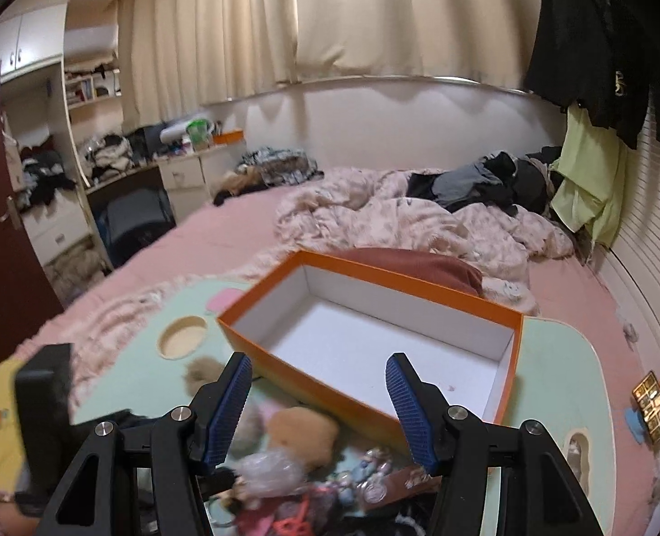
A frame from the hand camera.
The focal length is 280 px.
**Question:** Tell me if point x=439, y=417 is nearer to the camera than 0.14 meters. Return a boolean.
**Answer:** True

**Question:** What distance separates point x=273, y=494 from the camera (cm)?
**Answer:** 13.3 centimeters

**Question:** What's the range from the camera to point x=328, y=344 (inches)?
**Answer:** 10.9 inches

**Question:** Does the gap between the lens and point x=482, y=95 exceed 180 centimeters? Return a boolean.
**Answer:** False

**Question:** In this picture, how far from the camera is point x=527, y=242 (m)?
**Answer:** 0.748 meters

